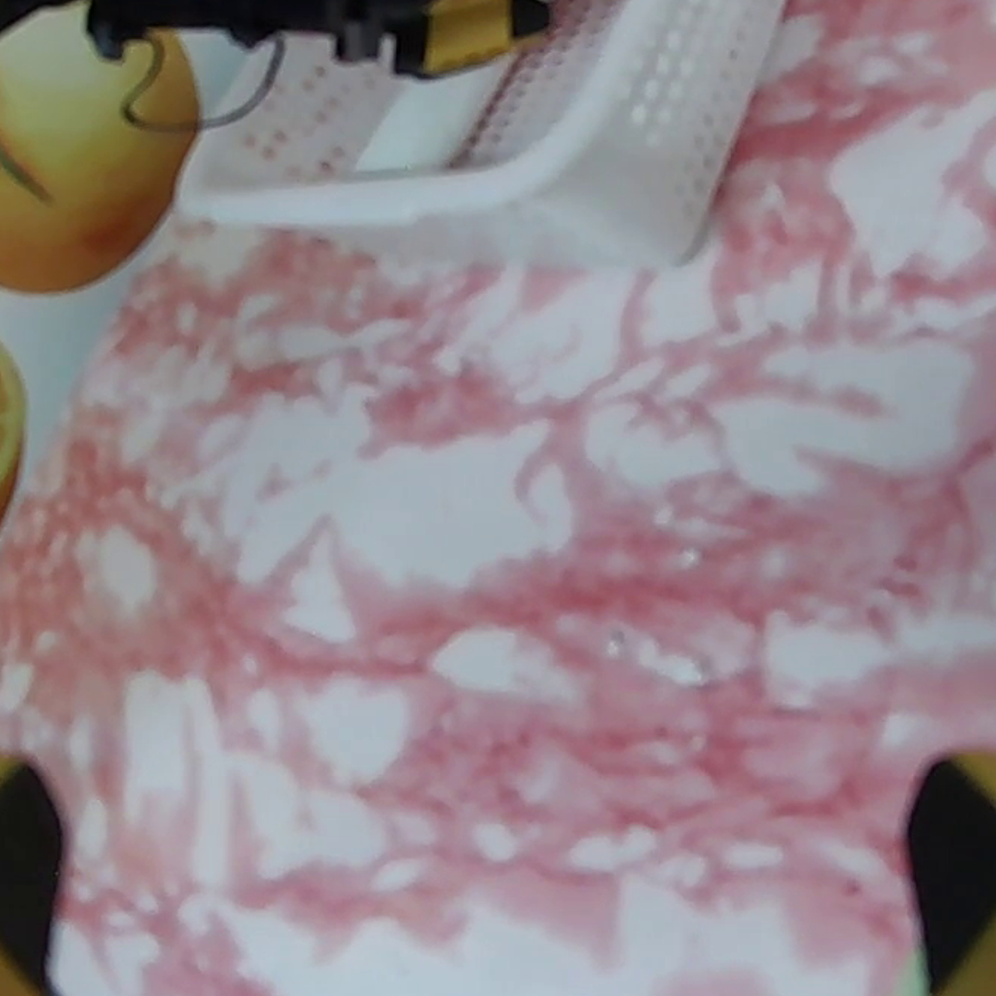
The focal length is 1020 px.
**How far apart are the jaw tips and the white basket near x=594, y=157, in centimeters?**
23.1cm

